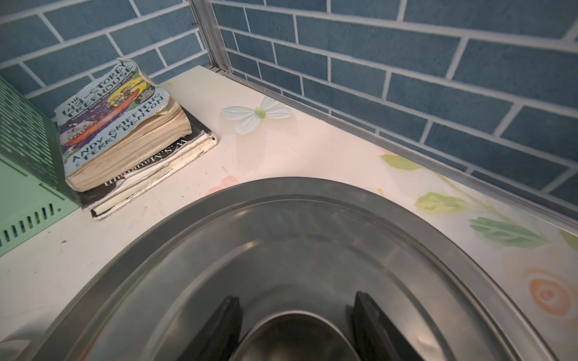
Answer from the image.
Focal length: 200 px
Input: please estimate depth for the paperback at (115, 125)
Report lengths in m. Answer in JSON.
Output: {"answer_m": 0.232}
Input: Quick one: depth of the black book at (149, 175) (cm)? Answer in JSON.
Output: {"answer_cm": 23.0}
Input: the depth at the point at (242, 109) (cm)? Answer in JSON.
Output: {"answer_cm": 31.4}
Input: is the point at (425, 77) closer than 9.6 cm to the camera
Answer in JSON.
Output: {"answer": false}
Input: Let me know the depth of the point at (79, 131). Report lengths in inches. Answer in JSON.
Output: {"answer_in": 9.6}
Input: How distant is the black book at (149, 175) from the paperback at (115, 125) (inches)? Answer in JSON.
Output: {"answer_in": 2.6}
